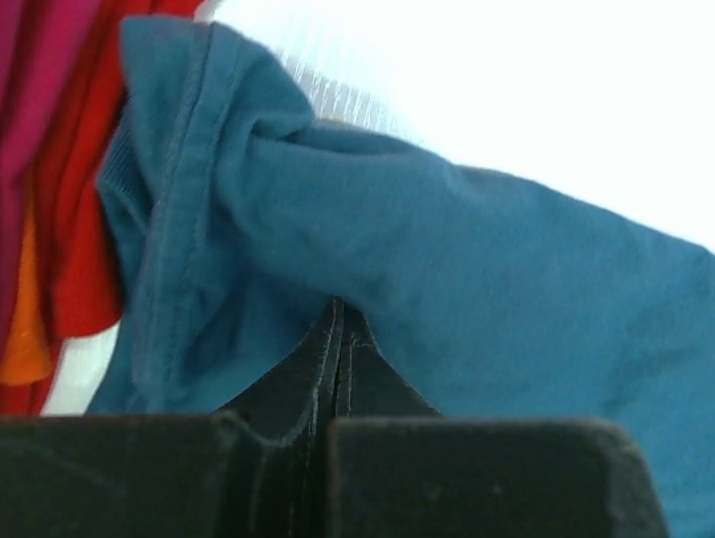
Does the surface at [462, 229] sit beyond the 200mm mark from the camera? no
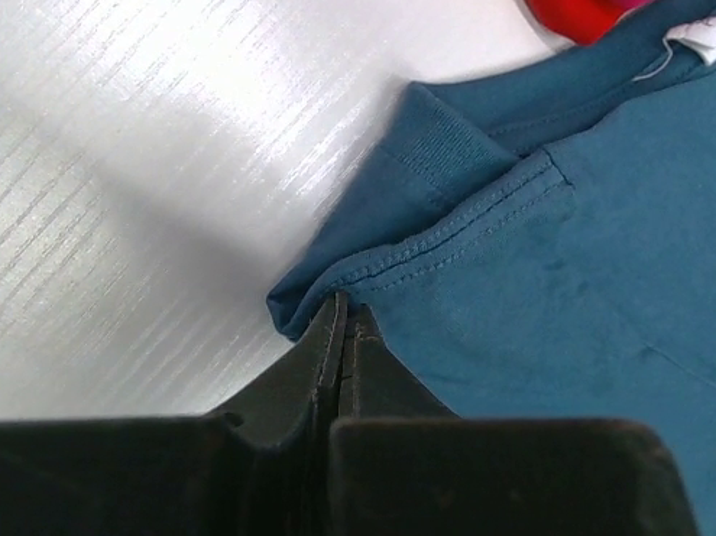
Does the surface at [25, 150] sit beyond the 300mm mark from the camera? no
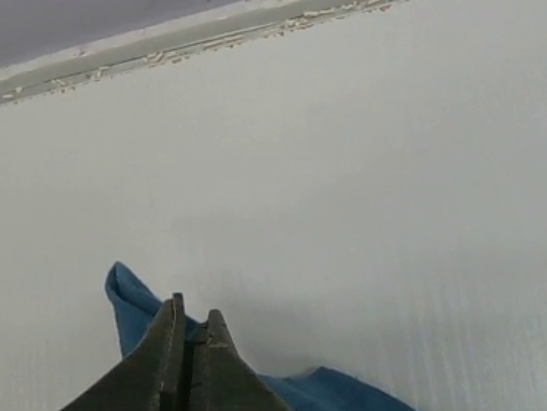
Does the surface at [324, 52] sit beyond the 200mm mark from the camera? yes
